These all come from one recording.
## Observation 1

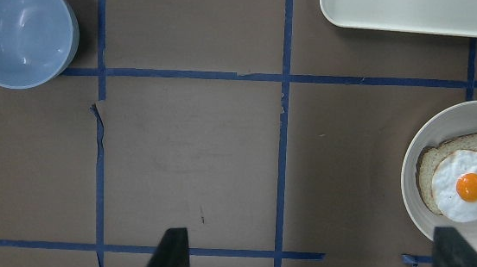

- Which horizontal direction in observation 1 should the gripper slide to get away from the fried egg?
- left
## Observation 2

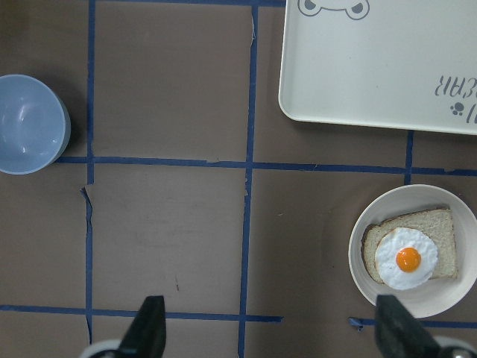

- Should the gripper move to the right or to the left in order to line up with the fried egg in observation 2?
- right
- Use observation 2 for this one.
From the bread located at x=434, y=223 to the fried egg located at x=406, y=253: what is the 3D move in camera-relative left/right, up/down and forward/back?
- 46 millimetres left; 42 millimetres down; 10 millimetres back
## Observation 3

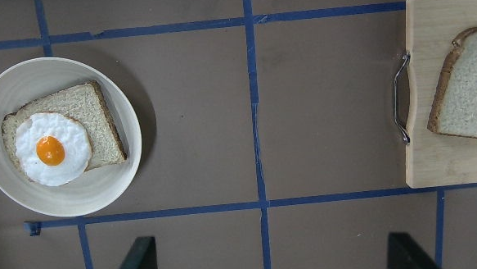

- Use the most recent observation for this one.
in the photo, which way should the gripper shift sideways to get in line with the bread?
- right
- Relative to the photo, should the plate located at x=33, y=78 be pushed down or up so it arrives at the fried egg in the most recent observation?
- down
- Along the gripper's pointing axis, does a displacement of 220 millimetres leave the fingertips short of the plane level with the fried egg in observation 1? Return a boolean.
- true
